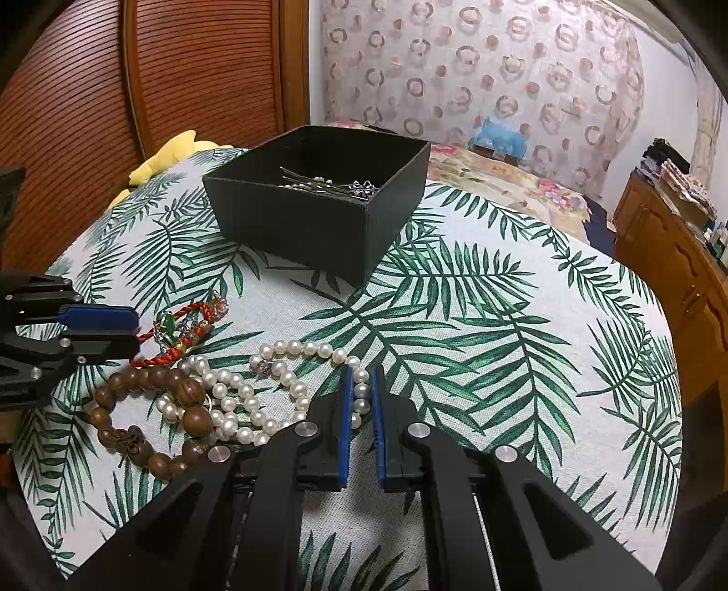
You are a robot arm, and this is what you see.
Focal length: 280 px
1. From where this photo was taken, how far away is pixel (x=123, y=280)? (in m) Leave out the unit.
0.175
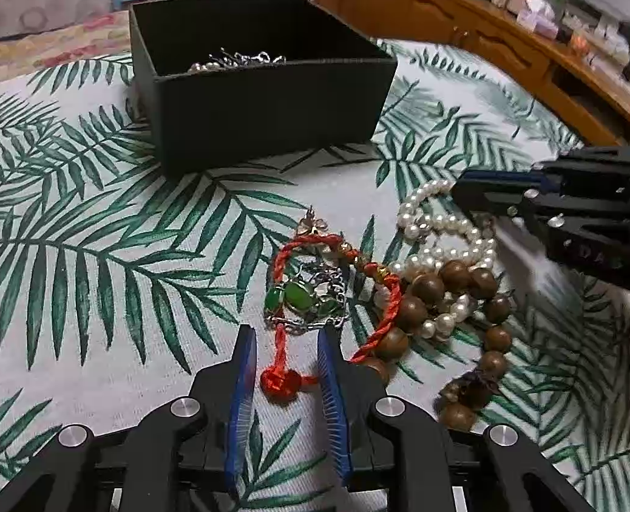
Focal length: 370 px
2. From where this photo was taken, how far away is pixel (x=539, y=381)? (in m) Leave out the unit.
0.145
